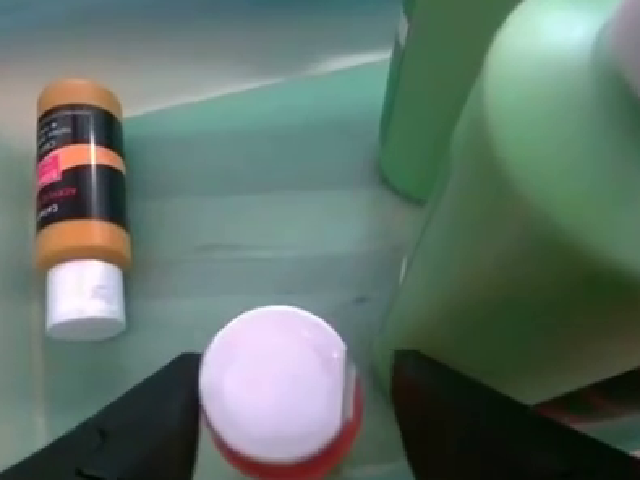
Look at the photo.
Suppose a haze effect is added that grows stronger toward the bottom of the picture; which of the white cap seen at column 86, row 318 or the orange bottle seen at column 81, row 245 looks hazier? the white cap
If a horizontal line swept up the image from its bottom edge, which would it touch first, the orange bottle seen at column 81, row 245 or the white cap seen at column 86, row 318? the white cap
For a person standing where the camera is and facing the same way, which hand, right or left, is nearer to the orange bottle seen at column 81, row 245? left
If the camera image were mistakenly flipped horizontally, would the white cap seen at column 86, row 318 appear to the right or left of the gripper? right
